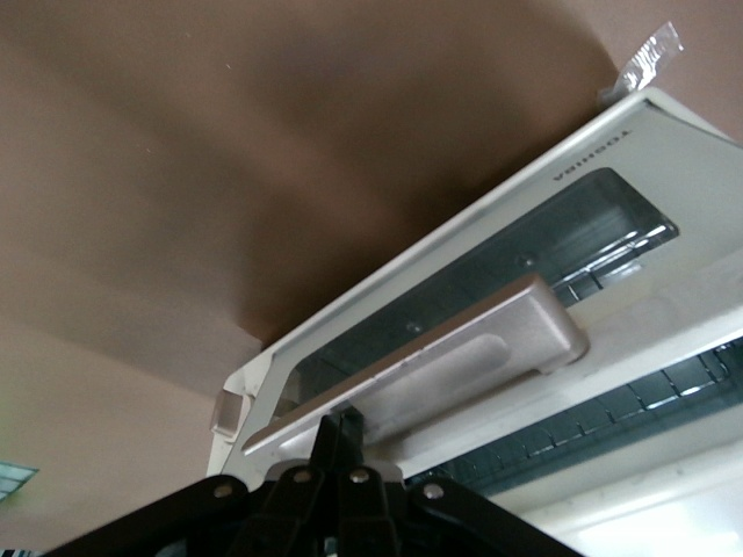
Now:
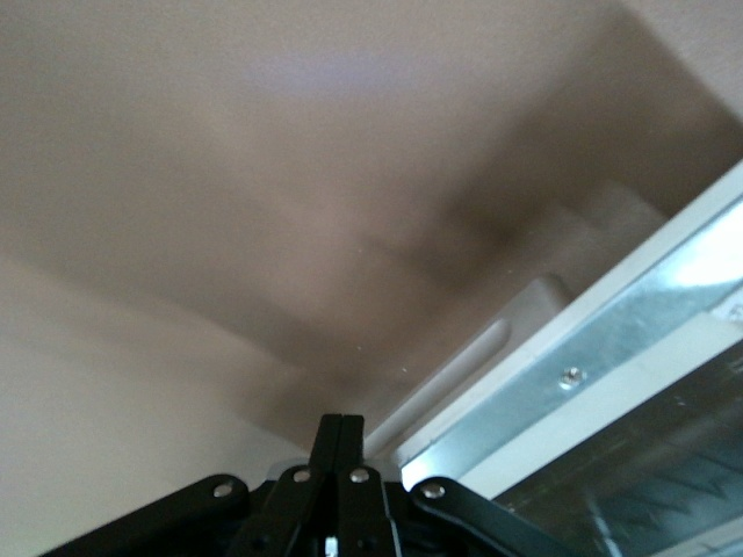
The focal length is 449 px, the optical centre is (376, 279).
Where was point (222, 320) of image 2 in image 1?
out of view
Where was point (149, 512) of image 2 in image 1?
on the gripper
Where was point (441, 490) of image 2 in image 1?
on the gripper
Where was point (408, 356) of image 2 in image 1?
[232, 54]
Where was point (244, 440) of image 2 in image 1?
[80, 135]
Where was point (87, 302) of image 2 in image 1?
out of view
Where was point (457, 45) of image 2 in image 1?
out of view
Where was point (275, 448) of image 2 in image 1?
[112, 148]
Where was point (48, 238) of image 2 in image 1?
out of view
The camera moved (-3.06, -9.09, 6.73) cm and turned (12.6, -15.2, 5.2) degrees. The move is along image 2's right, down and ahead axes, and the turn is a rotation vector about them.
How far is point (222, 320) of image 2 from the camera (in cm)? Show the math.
Match in image 1: out of view, so can't triangulate
Depth ≈ 18.8 cm
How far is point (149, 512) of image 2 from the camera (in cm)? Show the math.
Match in image 1: it moves with the camera, so can't triangulate
Depth ≈ 9.3 cm
